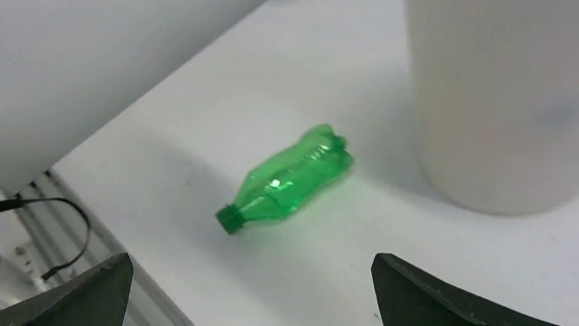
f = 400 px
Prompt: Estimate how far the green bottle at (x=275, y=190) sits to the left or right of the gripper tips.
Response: Seen from the wrist camera, the green bottle at (x=275, y=190) is offset from the fingertips by 0.024 m to the right.

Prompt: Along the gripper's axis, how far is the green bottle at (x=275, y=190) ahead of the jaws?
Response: The green bottle at (x=275, y=190) lies ahead of the gripper tips, along the gripper axis, by 0.209 m.

